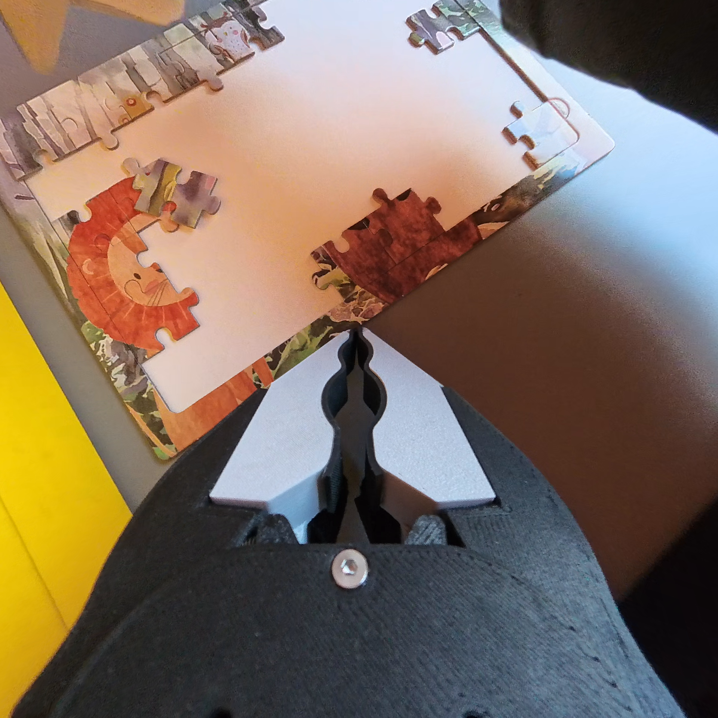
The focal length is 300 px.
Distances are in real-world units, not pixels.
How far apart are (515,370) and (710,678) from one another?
136 millimetres

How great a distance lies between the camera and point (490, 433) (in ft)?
0.261

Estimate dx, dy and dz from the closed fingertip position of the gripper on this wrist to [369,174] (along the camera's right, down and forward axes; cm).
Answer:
(0.7, -8.9, 1.7)

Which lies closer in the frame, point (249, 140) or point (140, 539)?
point (140, 539)

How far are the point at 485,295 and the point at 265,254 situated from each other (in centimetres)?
11.9

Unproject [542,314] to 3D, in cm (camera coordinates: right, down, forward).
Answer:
(9.7, -2.4, 16.0)

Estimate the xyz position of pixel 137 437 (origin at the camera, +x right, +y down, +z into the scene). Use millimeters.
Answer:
(-106, 38, 145)

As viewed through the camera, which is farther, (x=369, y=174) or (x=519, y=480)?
(x=369, y=174)

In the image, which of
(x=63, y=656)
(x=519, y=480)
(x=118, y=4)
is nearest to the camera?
(x=63, y=656)

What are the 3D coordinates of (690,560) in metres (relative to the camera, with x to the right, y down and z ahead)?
(0.150, 0.091, 0.136)

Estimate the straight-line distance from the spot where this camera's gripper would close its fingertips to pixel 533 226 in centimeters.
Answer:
11.5

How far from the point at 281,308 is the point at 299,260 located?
0.028 m

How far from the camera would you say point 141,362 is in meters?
0.150

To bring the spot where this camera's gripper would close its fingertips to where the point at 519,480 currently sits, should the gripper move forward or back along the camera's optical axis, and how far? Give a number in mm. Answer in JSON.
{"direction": "back", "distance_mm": 85}

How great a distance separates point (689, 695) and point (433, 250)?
0.699 ft

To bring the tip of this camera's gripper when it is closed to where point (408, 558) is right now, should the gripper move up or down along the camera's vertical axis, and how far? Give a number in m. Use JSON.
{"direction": "down", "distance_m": 0.048}

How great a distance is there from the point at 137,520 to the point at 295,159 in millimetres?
182

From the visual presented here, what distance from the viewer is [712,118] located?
0.369ft

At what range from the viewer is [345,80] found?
179mm

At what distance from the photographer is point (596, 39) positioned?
0.302 ft

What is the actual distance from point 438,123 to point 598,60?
3.79 inches

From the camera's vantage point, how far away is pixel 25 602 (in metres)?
0.083

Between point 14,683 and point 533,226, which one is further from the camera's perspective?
point 533,226

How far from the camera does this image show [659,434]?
151mm

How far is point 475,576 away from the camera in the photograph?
0.161ft

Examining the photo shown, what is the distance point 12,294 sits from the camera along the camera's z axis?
154mm

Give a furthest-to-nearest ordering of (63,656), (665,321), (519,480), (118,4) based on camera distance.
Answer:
(665,321) > (118,4) > (519,480) > (63,656)
